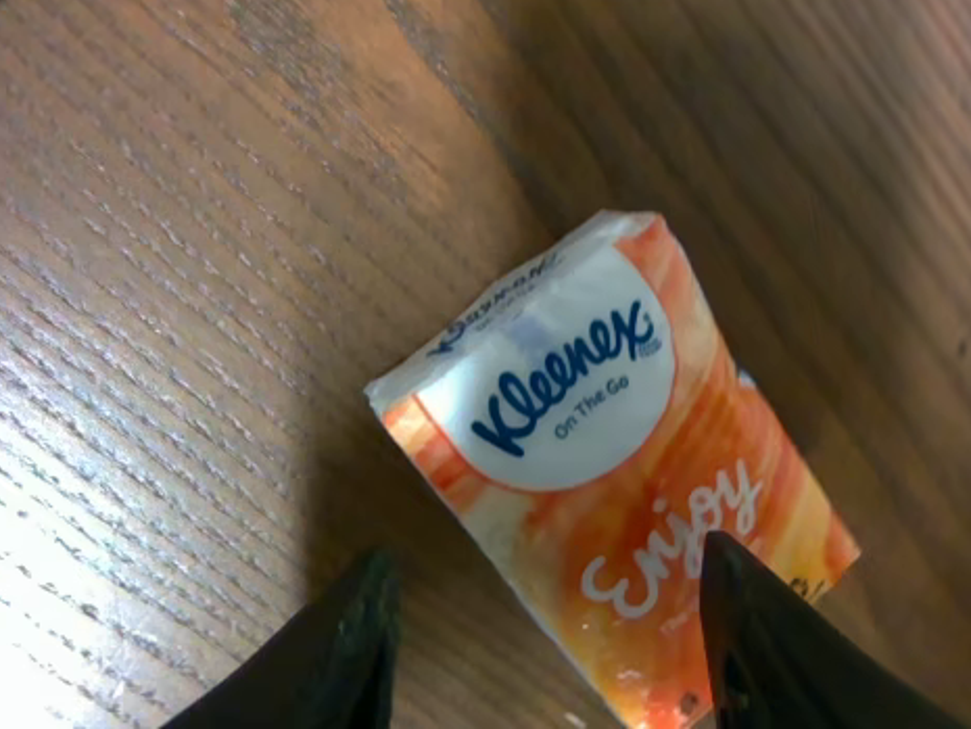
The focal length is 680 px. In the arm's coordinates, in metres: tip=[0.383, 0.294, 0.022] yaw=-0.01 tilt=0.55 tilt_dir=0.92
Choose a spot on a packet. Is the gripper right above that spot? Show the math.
Packet: at (585, 427)
Going straight down, the gripper lands at: (526, 592)
Error right in the image: about 0.008 m
Error up in the image: about 0.024 m
Image right, in the arm's axes = (cos(yaw), sin(yaw)) = (cos(-0.01), sin(-0.01)) = (1.000, -0.010)
Image up, in the arm's axes = (-sin(yaw), cos(yaw)) = (0.010, 1.000)
Move = error right * image right + error up * image up = 0.008 * (1.000, -0.010) + 0.024 * (0.010, 1.000) = (0.008, 0.024) m
Goal = tip + move = (0.383, 0.294) + (0.008, 0.024) = (0.391, 0.318) m
Length of the move = sqrt(0.008^2 + 0.024^2) = 0.025 m
Lined up (within 0.02 m)? 0.025 >= 0.02, so no
